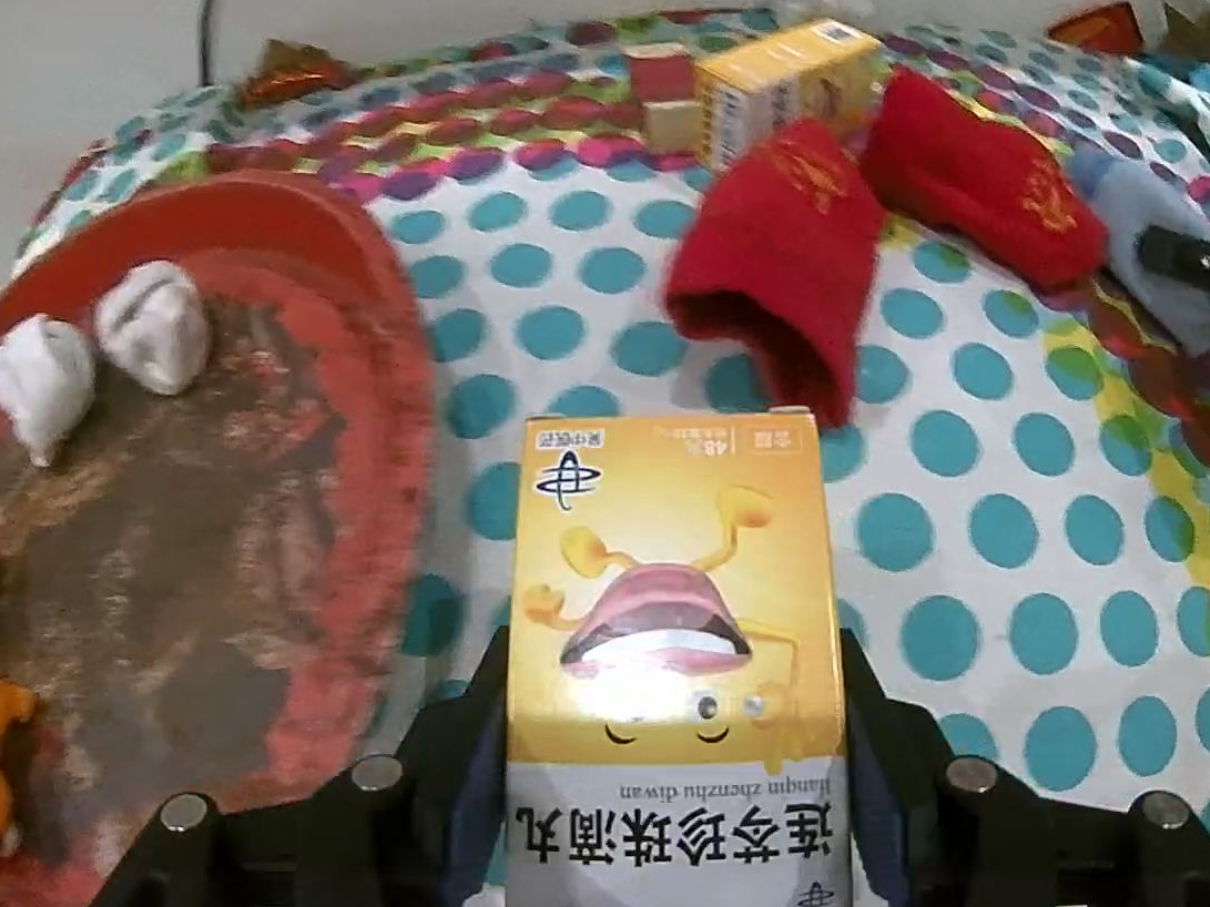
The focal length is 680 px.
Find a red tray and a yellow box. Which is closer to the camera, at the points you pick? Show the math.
Red tray: at (200, 582), depth: about 17.9 cm
Yellow box: at (674, 688), depth: about 9.5 cm
Compare the depths: 9.5 < 17.9
Closer to the camera: yellow box
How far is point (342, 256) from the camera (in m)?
0.223
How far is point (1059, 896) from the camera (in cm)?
6.0
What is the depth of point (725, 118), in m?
0.243
